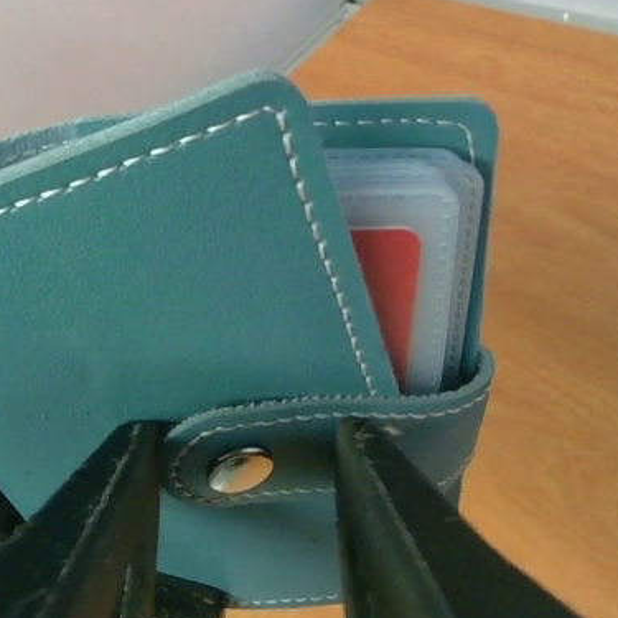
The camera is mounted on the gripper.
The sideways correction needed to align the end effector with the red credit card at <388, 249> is 1.8 centimeters to the right.
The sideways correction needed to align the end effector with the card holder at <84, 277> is 1.9 centimeters to the left.
